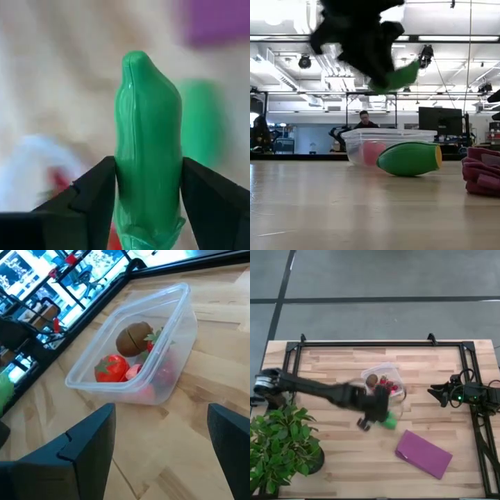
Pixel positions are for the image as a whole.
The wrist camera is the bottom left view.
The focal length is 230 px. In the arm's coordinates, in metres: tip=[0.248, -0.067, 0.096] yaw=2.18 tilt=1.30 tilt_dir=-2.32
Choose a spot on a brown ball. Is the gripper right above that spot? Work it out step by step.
Brown ball: at (134, 338)
Spot straight below the gripper: (246, 488)
Error right in the picture ~ -0.080 m
Error up in the picture ~ 0.224 m
Picture right, in the arm's axes = (cos(yaw), sin(yaw)) = (cos(2.18), sin(2.18)) = (-0.572, 0.820)
Picture up, in the arm's axes = (-sin(yaw), cos(yaw)) = (-0.820, -0.572)
Move = error right * picture right + error up * picture up = -0.080 * (-0.572, 0.820) + 0.224 * (-0.820, -0.572) = (-0.138, -0.194) m
Goal = tip + move = (0.248, -0.067) + (-0.138, -0.194) = (0.110, -0.261) m
Length of the move = sqrt((-0.138)**2 + (-0.194)**2) = 0.238 m
Lined up (within 0.02 m)? 0.238 >= 0.02, so no
